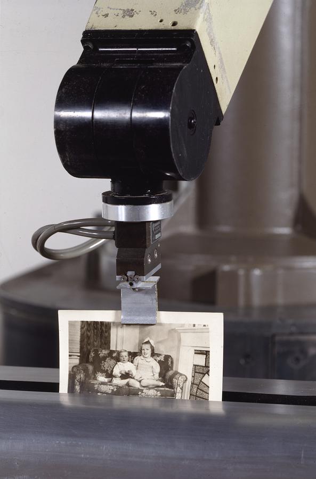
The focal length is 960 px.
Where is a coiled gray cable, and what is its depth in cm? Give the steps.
Position in the image: (73, 230)
Opposite edges: (32, 244), (113, 229)
Size in pixels = √((113 − 32)² + (244 − 229)²) = 82 px
True size ≈ 6.2 cm
Distance = focal length × true size ÷ size in pixels = 960 × 6.2 ÷ 82 = 72.6 cm
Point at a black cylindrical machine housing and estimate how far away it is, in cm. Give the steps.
Position in the image: (137, 108)
Opposite edges: (75, 175), (200, 43)
Size in pixels = √((200 − 75)² + (175 − 43)²) = 182 px
True size ≈ 11.9 cm
Distance = focal length × true size ÷ size in pixels = 960 × 11.9 ÷ 182 = 62.8 cm
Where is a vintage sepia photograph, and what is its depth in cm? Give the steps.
Position in the image: (142, 355)
Opposite edges: (60, 352), (221, 358)
Size in pixels = √((221 − 60)² + (358 − 352)²) = 161 px
True size ≈ 12.0 cm
Distance = focal length × true size ÷ size in pixels = 960 × 12.0 ÷ 161 = 71.6 cm
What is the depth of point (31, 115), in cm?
83.2
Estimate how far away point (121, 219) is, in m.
0.657
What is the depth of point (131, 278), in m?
0.674
